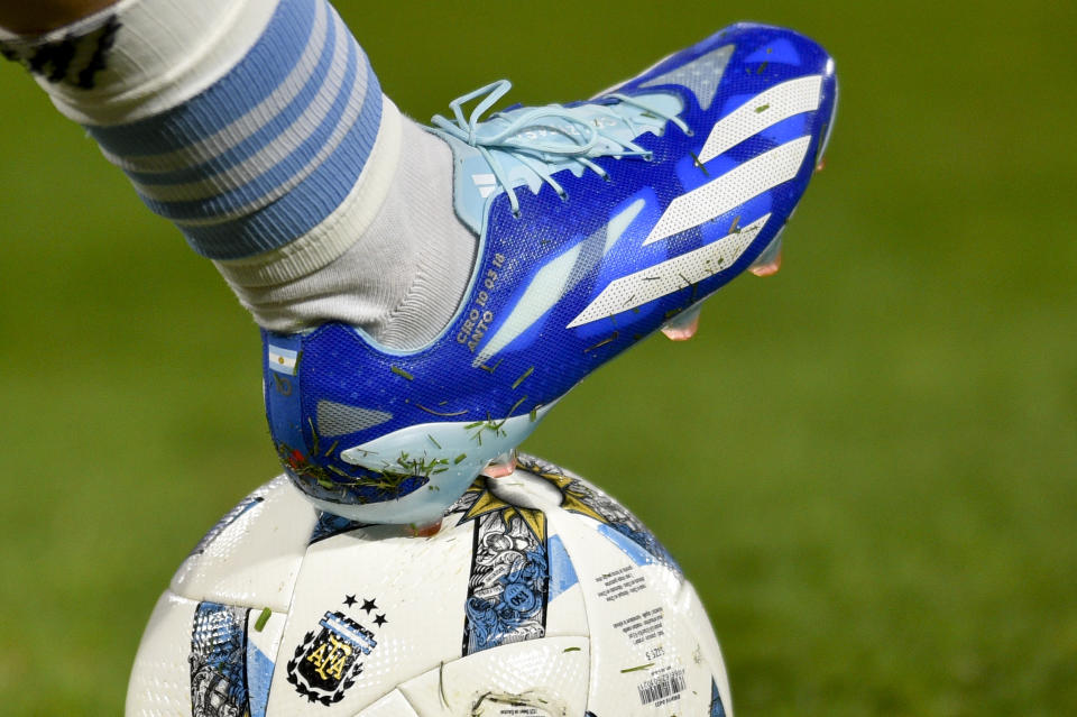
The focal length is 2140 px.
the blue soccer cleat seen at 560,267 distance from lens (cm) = 80.6
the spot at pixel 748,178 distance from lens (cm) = 83.6
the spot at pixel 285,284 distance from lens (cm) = 75.8
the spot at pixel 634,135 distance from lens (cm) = 84.2
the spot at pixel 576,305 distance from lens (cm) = 80.8
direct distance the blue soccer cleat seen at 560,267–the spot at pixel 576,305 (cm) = 1.6
